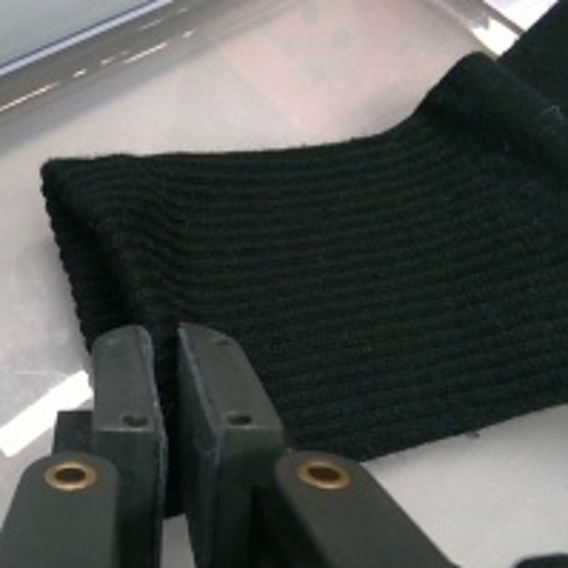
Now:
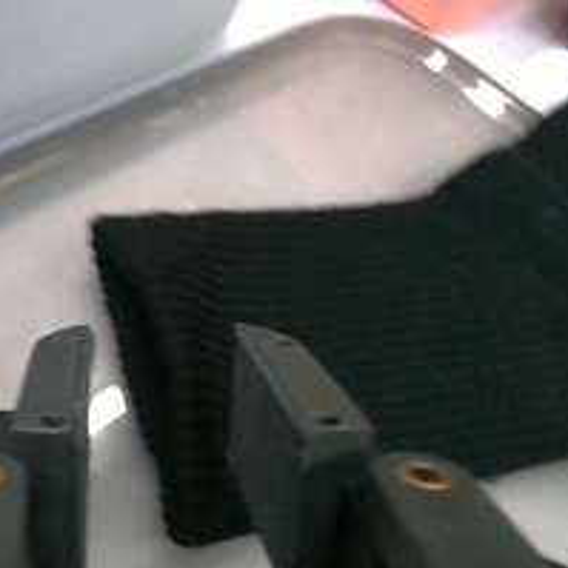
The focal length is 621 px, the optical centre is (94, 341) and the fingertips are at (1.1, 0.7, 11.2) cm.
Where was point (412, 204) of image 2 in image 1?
[389, 135]
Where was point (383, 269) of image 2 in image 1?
[358, 212]
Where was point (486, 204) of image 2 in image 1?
[473, 122]
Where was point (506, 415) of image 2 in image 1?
[492, 360]
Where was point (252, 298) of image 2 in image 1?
[216, 250]
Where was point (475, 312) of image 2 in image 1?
[462, 248]
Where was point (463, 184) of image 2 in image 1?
[444, 101]
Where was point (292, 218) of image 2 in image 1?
[258, 159]
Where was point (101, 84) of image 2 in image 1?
[87, 12]
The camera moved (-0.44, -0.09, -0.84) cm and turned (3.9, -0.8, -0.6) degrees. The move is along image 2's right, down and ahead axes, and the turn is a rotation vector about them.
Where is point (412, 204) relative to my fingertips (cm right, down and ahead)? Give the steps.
Match in image 1: (389, 135)
Lens distortion: too large to triangulate
Depth by eye ≈ 16.2 cm
Right of the camera = (x - centre x) * depth / focal length = (412 - 94) * 16.2 / 621 = 8.3 cm
Down from the camera = (y - centre y) * depth / focal length = (204 - 341) * 16.2 / 621 = -3.6 cm
From the fingertips = (right, down, depth) - fingertips = (8.3, -3.6, 16.2) - (1.1, 0.7, 11.2) = (7.2, -4.3, 5.0) cm
Between the fingers? no
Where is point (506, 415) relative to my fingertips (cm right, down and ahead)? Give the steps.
Match in image 1: (492, 360)
Lens distortion: small
With the camera's turn undone = (492, 360) rotated by (-3.9, 0.8, 0.6) degrees = (506, 407)
Parallax in y = 407 - 415 = -8 px, too small to triangulate
Depth by eye ≈ 12.2 cm
Right of the camera = (x - centre x) * depth / focal length = (506 - 94) * 12.2 / 621 = 8.1 cm
Down from the camera = (y - centre y) * depth / focal length = (415 - 341) * 12.2 / 621 = 1.5 cm
From the fingertips = (right, down, depth) - fingertips = (8.1, 1.5, 12.2) - (1.1, 0.7, 11.2) = (7.0, 0.8, 1.0) cm
Between the fingers? no
